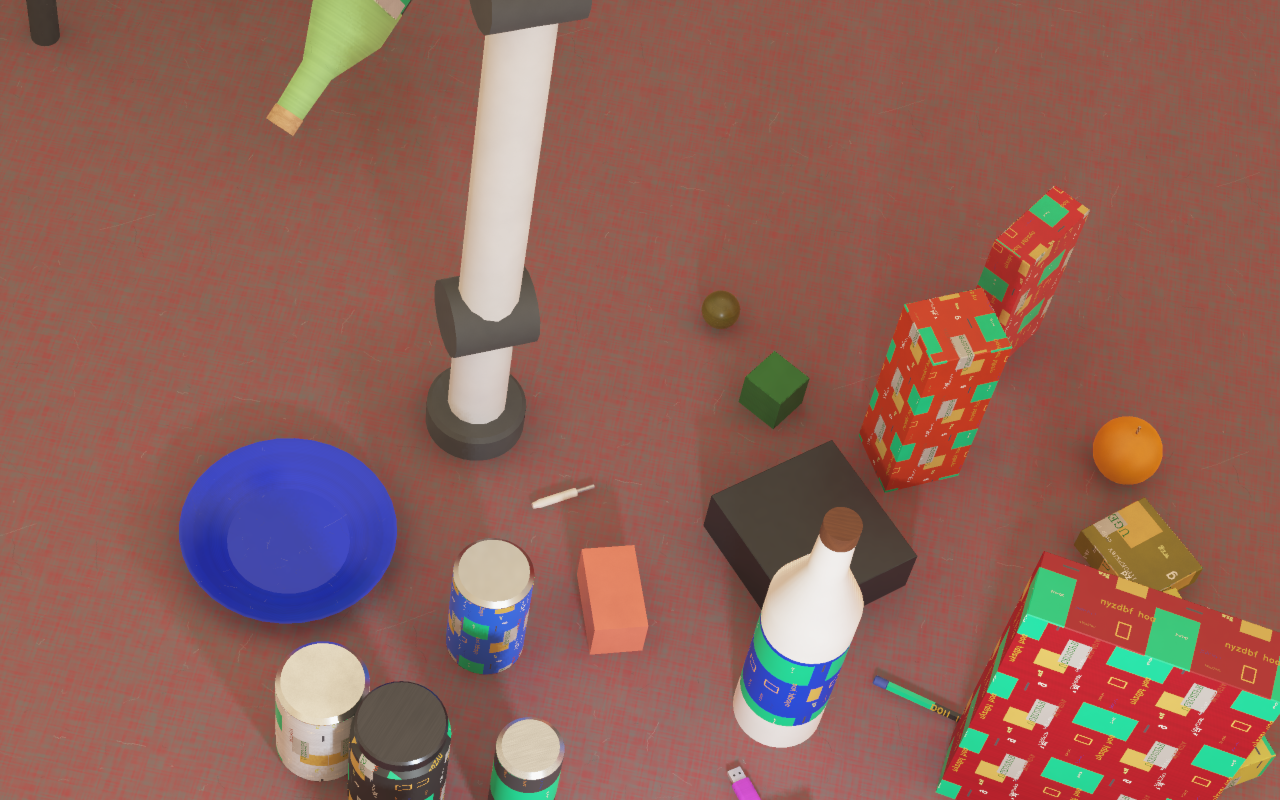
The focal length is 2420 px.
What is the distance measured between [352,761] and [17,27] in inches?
35.57

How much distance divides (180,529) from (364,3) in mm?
525

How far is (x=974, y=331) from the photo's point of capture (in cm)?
205.1

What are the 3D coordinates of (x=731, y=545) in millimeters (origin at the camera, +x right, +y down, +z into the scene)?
(80, 127, 2113)

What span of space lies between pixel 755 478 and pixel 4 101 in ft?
2.697

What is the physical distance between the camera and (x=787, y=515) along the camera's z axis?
2.106 metres

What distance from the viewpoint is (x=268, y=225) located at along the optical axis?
2.282 m

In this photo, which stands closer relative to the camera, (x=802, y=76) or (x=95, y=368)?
(x=95, y=368)

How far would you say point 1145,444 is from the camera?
219.0cm

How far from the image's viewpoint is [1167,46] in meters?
2.554

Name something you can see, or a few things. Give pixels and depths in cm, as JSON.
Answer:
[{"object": "box", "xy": [791, 520], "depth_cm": 210.4}, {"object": "can", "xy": [489, 605], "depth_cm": 194.5}]

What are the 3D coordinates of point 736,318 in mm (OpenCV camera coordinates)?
(90, -76, 2259)

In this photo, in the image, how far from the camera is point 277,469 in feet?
6.953

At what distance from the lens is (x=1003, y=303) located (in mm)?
2182

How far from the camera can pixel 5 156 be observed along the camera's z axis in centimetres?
229.1

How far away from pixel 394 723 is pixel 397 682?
1.39 inches

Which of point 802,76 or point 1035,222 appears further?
point 802,76

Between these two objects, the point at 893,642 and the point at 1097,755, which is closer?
the point at 1097,755
